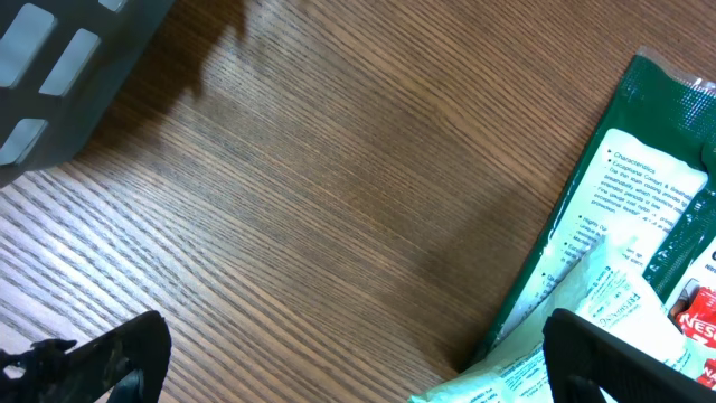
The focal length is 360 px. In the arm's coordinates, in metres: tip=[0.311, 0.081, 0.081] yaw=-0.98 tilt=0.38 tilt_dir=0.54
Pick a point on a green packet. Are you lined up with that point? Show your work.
Green packet: at (638, 178)
Where the gripper would land: (353, 254)
Gap right in the picture: about 0.138 m
Gap up in the picture: about 0.041 m
Picture right, in the arm's axes = (cos(yaw), sin(yaw)) = (cos(-0.98), sin(-0.98)) = (0.557, -0.830)
Picture up, in the arm's axes = (-sin(yaw), cos(yaw)) = (0.830, 0.557)
Move = gap right * picture right + gap up * picture up = 0.138 * (0.557, -0.830) + 0.041 * (0.830, 0.557) = (0.111, -0.092) m
Goal = tip + move = (0.311, 0.081) + (0.111, -0.092) = (0.422, -0.011) m
Length of the move = sqrt(0.111^2 + (-0.092)^2) = 0.144 m
Lined up (within 0.02 m)? 0.144 >= 0.02, so no
